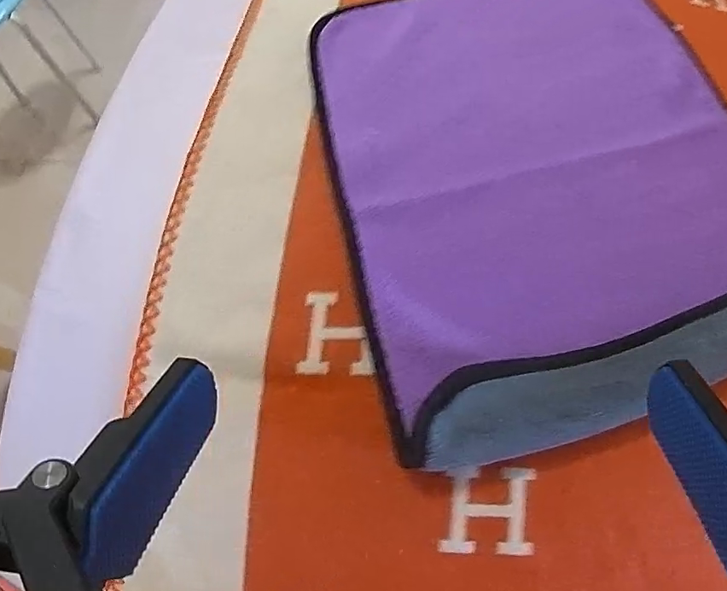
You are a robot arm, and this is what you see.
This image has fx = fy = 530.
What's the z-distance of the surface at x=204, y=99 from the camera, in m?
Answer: 0.348
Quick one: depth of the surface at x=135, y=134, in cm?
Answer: 34.4
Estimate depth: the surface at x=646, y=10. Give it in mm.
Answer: 338
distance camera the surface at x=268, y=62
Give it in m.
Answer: 0.355
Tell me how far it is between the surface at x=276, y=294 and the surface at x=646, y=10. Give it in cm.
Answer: 36.3
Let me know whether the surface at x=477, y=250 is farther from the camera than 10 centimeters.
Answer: Yep
